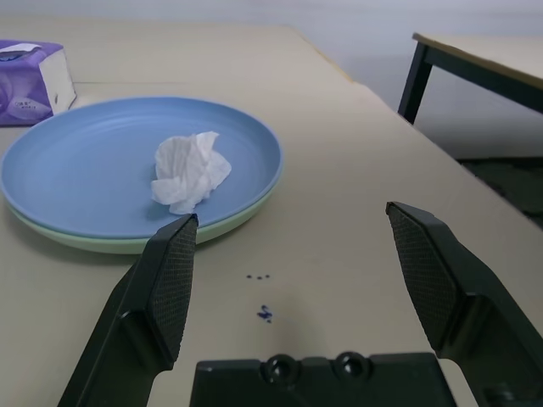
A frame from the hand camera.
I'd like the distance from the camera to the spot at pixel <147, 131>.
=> around 0.322 m
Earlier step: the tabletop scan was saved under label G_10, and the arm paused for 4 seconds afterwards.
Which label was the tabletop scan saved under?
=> The tabletop scan was saved under label G_10.
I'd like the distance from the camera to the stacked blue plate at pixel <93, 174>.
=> around 0.268 m
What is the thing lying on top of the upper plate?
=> A crumpled white tissue
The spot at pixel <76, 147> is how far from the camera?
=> around 0.278 m
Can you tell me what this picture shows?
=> A gripper's two open black fingers reach over a pale table with a crumpled tissue on stacked plates, a purple packet and some small dark blue marks.
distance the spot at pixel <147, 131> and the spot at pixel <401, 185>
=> around 0.250 m
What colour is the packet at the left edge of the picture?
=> Purple and white
